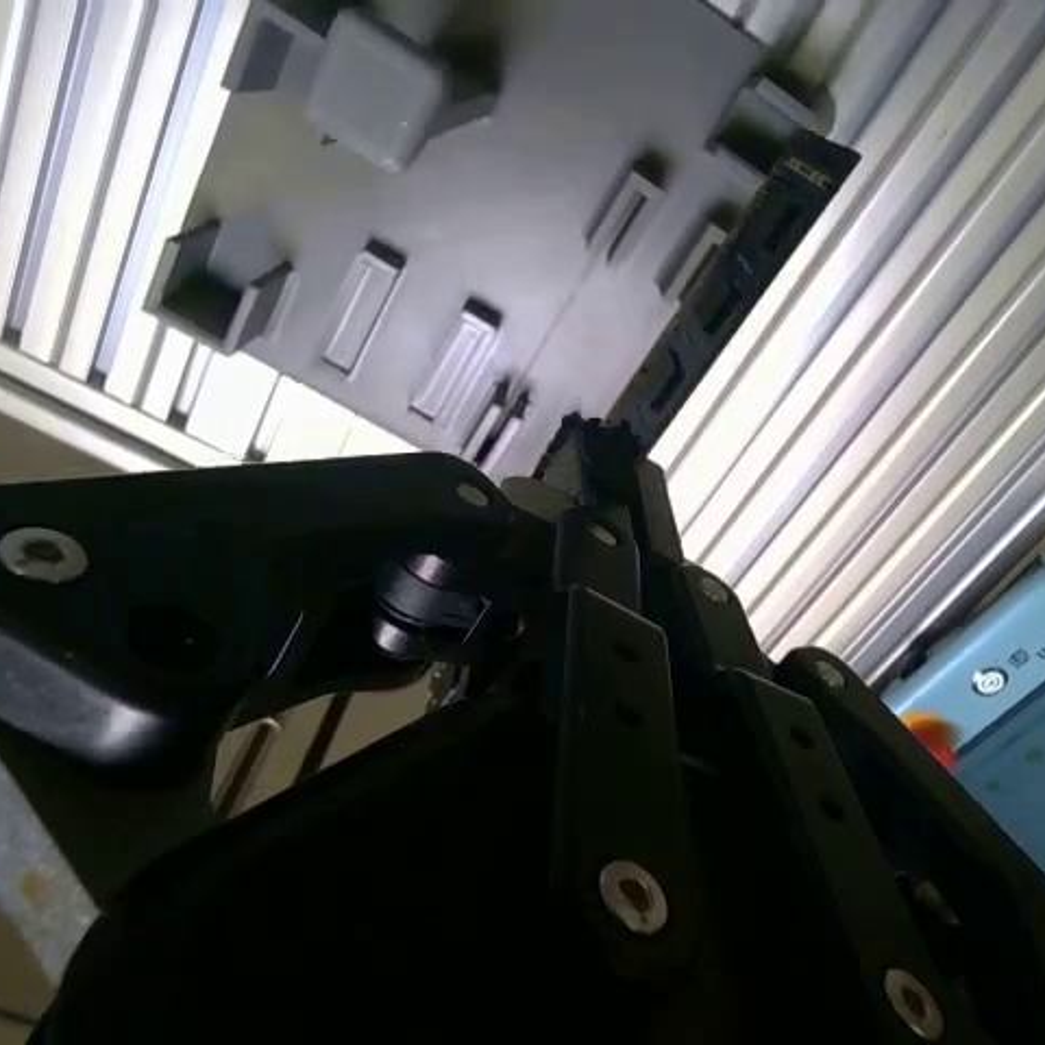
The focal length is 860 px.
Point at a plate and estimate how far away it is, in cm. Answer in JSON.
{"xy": [514, 194], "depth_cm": 34.8}
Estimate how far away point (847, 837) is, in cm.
7.7
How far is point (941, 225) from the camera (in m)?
0.35
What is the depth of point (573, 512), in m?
0.12
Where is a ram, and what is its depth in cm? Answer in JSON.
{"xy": [730, 273], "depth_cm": 15.0}
